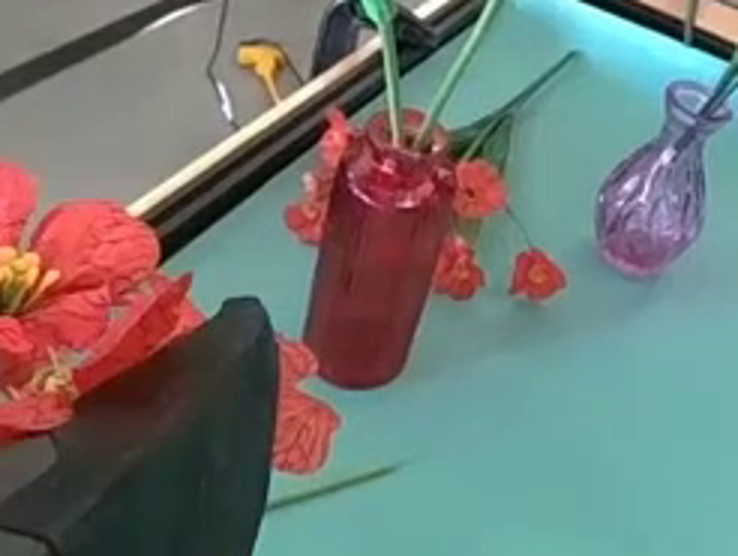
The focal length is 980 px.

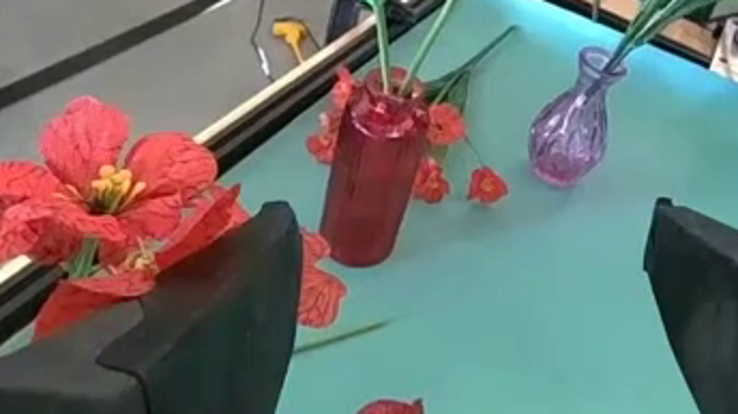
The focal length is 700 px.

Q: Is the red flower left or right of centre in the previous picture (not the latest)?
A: right
